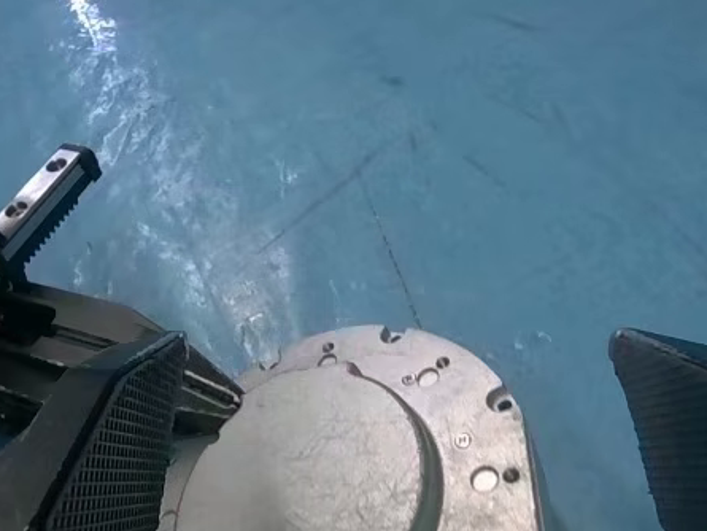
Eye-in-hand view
Q1. how far is it point (442,247) to point (15,383)
Give it in centimetres. No need to be exact. Tell me briefly.
A1. Roughly 14 cm in a straight line.

Q2. Point (639,205) is how far from the camera, in centimetres? No need to be exact. Tell me briefly.
A2. Estimated at 22 cm.

Q3. Point (679,229) is how far from point (623,342), in centimetres? No need to be exact. Tell me briefly.
A3. It's about 13 cm.

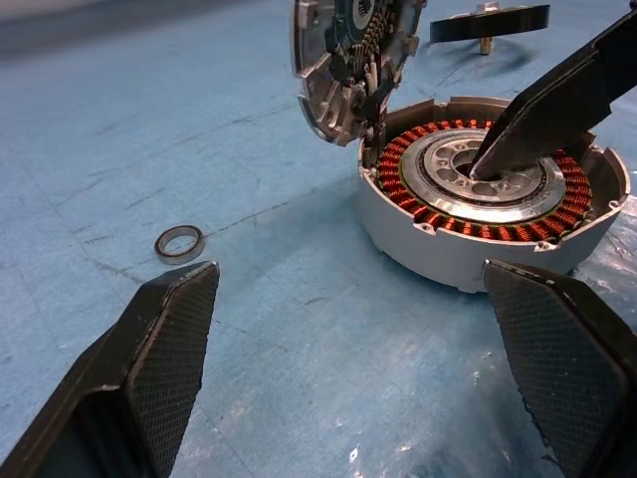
Q4. how far is it point (89,288) to point (269,434)
Give it in centimetres. No need to be exact. Tell me briefly.
A4. Roughly 9 cm in a straight line.

Q5. Point (269,434) is how far from the camera, in centimetres? No need to be exact. Tell me briefly.
A5. Estimated at 11 cm.

Q6. Point (460,464) is how far from point (473,77), in centimetres? No need to be exact. Tell me briefly.
A6. It's about 27 cm.

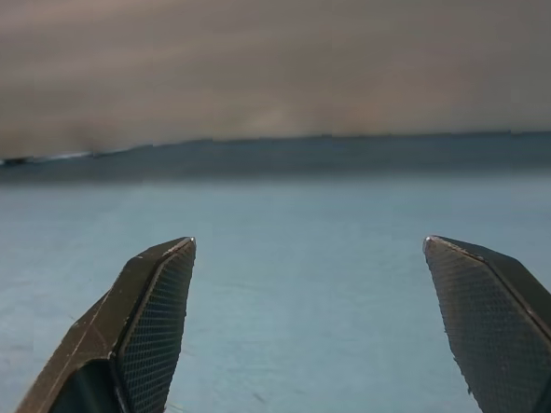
Q7. how far is it point (224,405) to point (540,309)
Give it in centimetres. No need to be exact. Tell me briefly.
A7. Roughly 23 cm in a straight line.

Q8. Point (156,364) is how far from the camera, in centimetres? No need to be exact. Tell me briefly.
A8. Estimated at 7 cm.

Q9. Point (156,364) is how far from point (526,398), in centimetres? No need to be exact. Tell me briefly.
A9. It's about 7 cm.

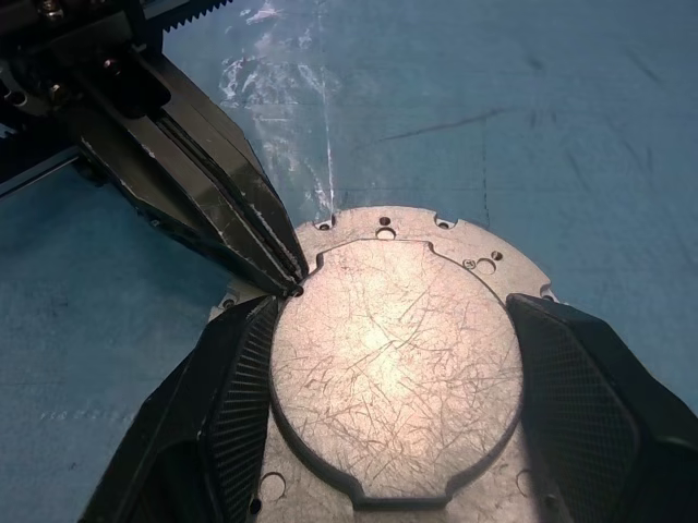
Q10. how far is it point (468,117) to point (44,78)
Give it in centimetres. No need to be exact. Tell me briefly.
A10. Roughly 17 cm in a straight line.

Q11. Point (462,402) is how far from the camera, in centimetres? No need to be exact. Tell me briefly.
A11. Estimated at 9 cm.

Q12. Point (477,256) is how far from point (462,402), in centimetres? No need to be exact. Tell me briefly.
A12. It's about 4 cm.

